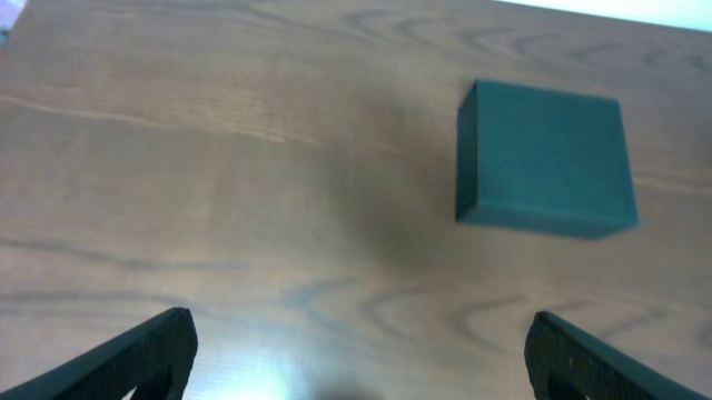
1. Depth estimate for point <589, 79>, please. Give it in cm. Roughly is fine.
I'd say 60 centimetres.
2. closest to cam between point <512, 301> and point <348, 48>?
It looks like point <512, 301> is nearer.
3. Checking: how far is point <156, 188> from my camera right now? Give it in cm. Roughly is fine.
48 centimetres, roughly.
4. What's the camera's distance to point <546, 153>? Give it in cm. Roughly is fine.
Its depth is about 45 centimetres.
